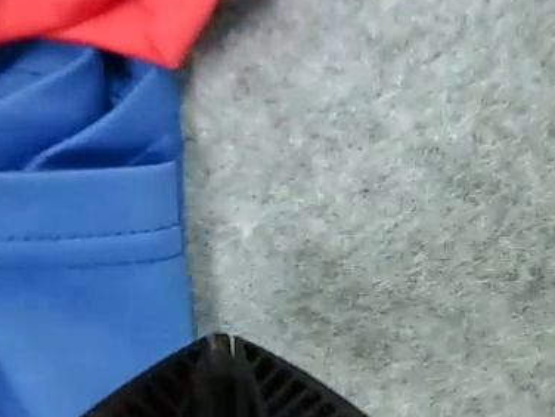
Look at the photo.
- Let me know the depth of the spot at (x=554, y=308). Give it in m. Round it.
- That's 0.14 m.
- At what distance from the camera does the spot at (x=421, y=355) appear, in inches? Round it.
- The depth is 6 in.
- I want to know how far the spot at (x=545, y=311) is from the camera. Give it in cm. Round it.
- That's 14 cm.
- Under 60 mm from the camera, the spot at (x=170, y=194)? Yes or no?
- no
